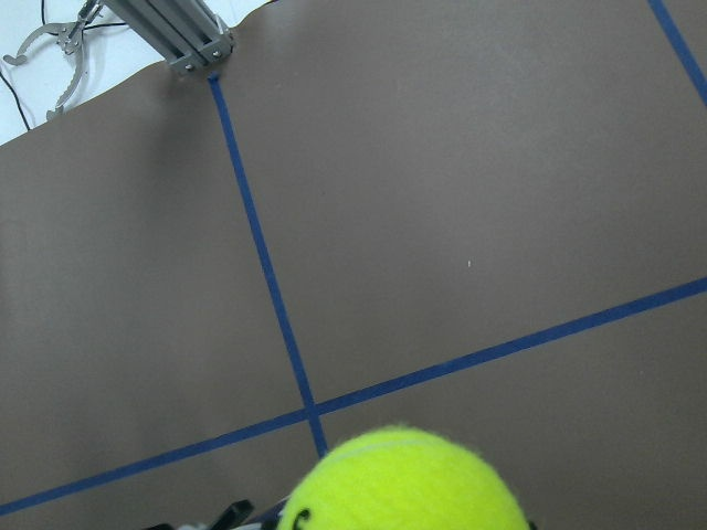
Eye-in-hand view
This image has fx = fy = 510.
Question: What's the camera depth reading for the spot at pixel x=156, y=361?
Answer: It's 49.8 cm away.

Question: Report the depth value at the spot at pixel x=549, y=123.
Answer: 43.5 cm, roughly.

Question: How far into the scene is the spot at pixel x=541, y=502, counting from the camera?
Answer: 38.7 cm from the camera.

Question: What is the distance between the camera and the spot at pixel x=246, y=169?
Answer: It's 50.8 cm away.

